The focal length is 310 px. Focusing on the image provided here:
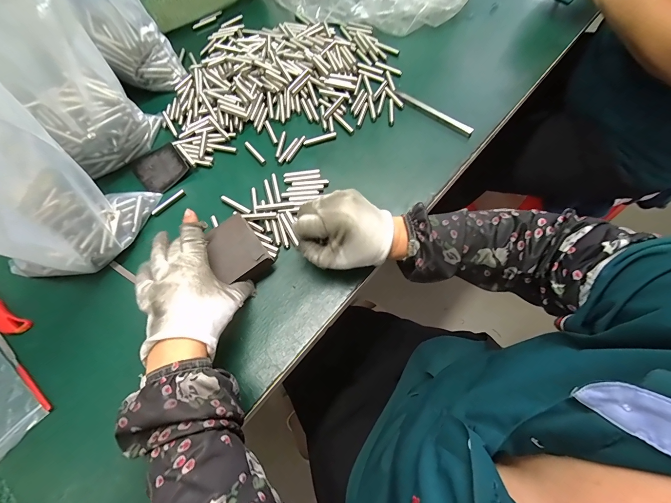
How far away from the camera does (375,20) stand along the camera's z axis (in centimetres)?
56.6

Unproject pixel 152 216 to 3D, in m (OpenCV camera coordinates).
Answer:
(-0.239, -0.046, 0.407)

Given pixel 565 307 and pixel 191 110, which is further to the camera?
pixel 191 110

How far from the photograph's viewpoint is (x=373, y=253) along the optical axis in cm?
31.7

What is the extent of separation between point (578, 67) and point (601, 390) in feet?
2.083

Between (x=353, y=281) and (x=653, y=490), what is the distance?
257 mm

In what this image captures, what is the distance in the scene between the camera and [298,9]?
592 millimetres

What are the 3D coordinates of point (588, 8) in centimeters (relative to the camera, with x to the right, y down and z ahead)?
(43.0, -41.2, 52.8)

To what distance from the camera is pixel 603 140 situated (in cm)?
61.1

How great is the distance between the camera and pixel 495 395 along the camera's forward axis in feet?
0.837

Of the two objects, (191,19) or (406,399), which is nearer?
(406,399)

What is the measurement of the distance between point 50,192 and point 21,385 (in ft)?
0.678

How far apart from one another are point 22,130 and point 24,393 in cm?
25.9

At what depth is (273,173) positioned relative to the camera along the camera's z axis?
1.388ft

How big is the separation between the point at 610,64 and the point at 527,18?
0.165 m

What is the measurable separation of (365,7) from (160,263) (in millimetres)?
562

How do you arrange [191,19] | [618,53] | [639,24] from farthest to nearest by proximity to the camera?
1. [191,19]
2. [618,53]
3. [639,24]

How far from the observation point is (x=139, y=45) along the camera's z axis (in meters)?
0.445

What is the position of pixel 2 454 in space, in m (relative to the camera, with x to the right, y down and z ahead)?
(-0.314, 0.191, 0.294)

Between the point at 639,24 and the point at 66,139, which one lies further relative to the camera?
the point at 639,24

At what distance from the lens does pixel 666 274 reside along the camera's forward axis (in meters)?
0.217

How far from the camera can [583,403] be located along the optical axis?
175 millimetres

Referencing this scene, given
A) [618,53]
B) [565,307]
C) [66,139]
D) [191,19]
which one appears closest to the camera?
[565,307]
